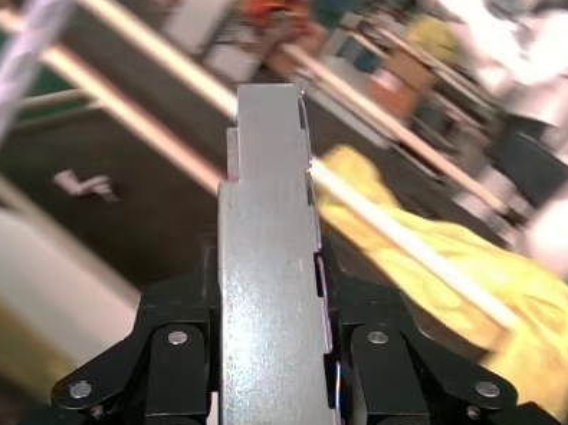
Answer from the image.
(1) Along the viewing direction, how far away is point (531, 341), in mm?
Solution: About 904 mm
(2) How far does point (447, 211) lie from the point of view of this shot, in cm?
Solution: About 150.3 cm
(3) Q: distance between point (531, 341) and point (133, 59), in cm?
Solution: About 73.6 cm
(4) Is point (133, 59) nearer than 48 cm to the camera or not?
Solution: No
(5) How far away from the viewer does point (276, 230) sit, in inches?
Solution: About 6.1 in
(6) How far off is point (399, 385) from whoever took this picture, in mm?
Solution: About 109 mm
